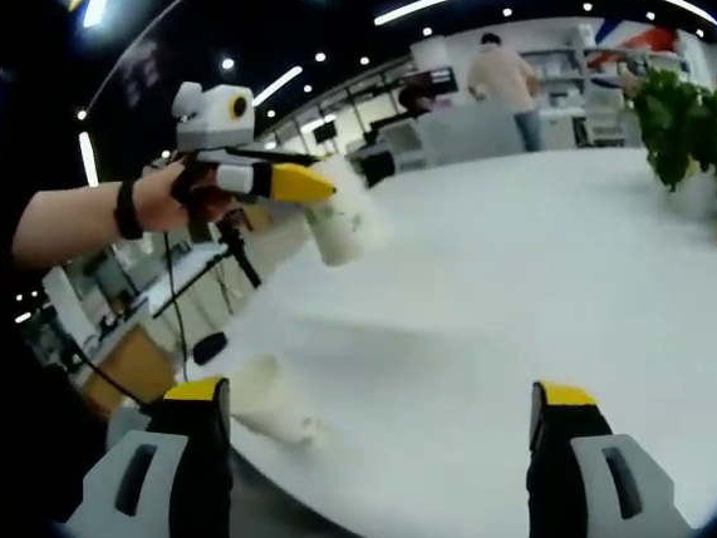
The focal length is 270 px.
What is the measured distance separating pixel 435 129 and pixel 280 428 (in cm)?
122.7

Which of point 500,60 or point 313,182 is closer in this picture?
point 313,182

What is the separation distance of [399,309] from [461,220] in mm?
294

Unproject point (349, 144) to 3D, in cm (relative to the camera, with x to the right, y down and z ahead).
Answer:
(-20.9, -253.1, 502.2)

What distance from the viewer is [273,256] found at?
3.746 meters

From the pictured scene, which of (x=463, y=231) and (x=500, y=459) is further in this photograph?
(x=463, y=231)

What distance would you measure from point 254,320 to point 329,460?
1.284 ft

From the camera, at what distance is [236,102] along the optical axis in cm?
19.6

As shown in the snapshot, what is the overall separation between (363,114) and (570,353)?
18.704 feet

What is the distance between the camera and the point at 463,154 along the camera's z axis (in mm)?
1038

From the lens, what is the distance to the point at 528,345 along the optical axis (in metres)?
0.243

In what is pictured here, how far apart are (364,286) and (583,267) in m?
0.376

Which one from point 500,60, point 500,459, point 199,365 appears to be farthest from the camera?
point 500,60

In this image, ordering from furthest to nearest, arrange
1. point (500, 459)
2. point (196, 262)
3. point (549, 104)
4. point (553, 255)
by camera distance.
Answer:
point (549, 104) → point (196, 262) → point (553, 255) → point (500, 459)

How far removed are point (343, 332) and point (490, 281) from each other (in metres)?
0.235

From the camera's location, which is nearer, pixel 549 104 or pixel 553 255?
pixel 553 255

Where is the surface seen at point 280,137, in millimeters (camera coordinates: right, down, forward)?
(-1846, -3029, 5449)

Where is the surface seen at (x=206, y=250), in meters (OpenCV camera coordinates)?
(-0.429, -0.052, 0.663)

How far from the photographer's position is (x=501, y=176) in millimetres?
720

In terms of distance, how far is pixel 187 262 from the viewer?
697 mm

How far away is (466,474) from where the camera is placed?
162mm

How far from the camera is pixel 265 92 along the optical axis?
151.07 inches

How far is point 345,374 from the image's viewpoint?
326 millimetres
